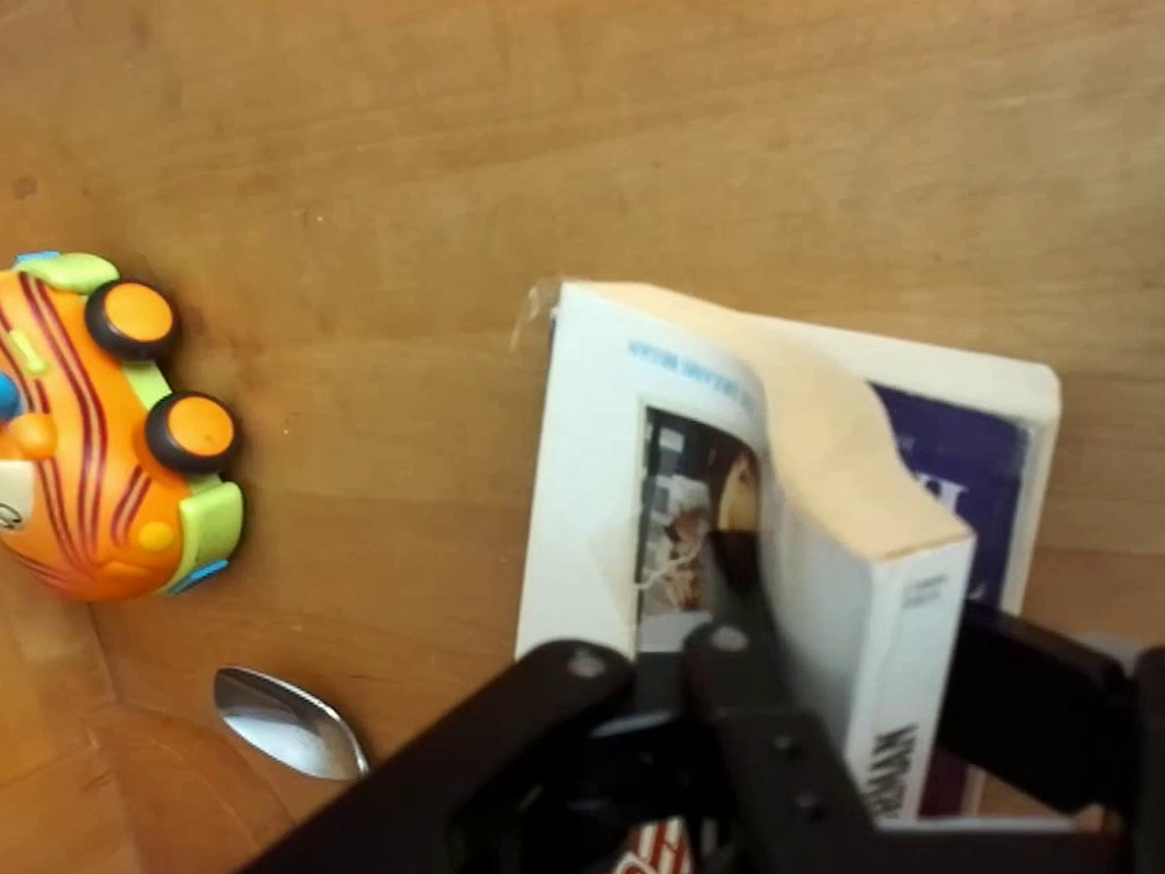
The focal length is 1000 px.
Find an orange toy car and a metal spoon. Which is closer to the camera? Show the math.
Orange toy car: pixel (83, 435), depth: about 31.6 cm
Metal spoon: pixel (288, 723), depth: about 35.6 cm
Comparison: 31.6 < 35.6
Answer: orange toy car
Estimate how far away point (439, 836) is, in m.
0.092
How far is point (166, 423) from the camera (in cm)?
32.3
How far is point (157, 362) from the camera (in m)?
0.361
